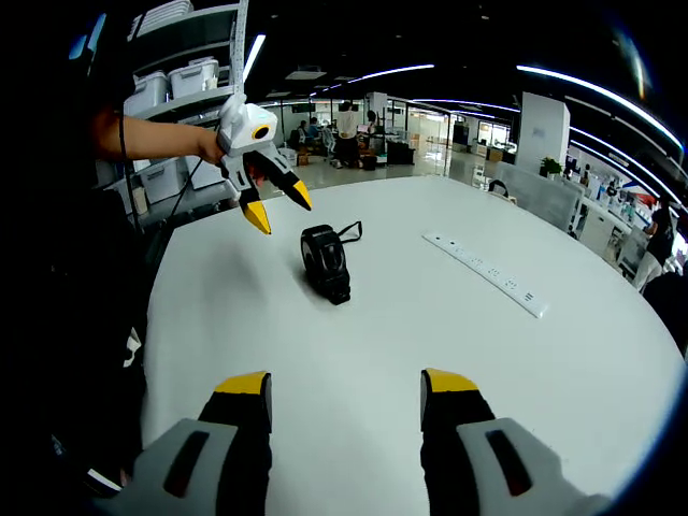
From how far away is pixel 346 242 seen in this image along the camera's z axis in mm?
445

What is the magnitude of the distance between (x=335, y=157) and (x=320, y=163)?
55.2 centimetres

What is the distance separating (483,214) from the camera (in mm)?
601

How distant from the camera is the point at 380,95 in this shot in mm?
4841

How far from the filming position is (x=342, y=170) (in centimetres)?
420.2

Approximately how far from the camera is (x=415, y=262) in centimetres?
38.9

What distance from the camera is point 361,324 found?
27.9 centimetres

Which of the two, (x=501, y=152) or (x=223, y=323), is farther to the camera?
(x=501, y=152)

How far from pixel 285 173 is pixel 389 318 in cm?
25.5

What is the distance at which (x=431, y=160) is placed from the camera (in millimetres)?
4830

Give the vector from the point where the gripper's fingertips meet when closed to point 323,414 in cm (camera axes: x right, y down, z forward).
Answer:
(-2.8, 8.1, 5.6)

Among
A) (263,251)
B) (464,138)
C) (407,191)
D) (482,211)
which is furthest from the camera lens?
(464,138)

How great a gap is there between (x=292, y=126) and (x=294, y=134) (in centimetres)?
28.5

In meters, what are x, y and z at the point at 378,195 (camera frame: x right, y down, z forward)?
(0.099, -0.223, 0.699)

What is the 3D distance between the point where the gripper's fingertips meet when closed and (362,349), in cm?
12.7

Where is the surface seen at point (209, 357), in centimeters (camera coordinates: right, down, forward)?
(-17.0, 11.3, 22.4)

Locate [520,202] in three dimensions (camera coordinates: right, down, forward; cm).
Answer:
(75.0, -27.0, 75.1)

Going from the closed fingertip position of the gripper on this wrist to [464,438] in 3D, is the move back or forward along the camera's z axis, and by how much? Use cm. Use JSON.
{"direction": "back", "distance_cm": 7.7}

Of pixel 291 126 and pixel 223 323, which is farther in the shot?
pixel 291 126

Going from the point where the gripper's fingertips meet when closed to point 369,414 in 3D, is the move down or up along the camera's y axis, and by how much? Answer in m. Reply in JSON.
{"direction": "down", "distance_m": 0.081}

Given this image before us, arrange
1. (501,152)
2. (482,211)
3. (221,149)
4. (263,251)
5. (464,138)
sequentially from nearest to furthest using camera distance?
(221,149) → (263,251) → (482,211) → (501,152) → (464,138)

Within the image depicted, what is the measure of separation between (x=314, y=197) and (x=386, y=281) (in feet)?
1.461

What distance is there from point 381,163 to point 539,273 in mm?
4654

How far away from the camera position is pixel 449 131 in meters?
4.832

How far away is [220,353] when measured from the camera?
232 millimetres

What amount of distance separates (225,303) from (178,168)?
123.6 cm

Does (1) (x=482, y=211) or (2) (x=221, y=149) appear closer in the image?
(2) (x=221, y=149)
